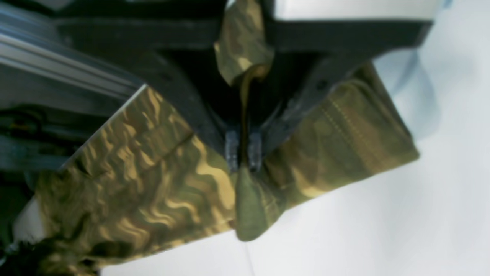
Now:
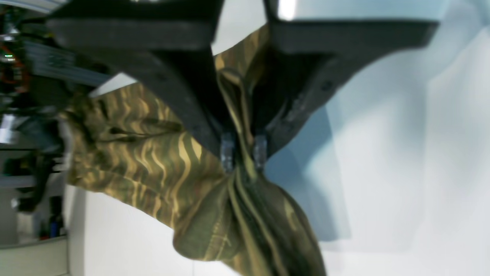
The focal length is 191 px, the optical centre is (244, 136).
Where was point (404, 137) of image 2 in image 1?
[442, 19]
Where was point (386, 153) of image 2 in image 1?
[437, 37]
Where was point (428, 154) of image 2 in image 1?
[465, 23]
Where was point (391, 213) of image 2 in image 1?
[472, 83]
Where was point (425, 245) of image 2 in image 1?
out of view
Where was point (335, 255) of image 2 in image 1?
[445, 160]
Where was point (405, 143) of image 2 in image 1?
[446, 22]
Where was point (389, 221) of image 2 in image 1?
[474, 91]
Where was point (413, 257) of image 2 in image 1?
out of view
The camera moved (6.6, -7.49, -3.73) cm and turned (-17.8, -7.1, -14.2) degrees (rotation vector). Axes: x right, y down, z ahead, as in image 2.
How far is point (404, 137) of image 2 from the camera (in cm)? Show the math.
In image 1: (442, 19)
Lens distortion: too large to triangulate
Depth by eye ≈ 12.5 cm
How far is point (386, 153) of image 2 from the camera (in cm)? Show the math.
In image 1: (437, 37)
Lens distortion: too large to triangulate
Depth by eye ≈ 13.0 cm
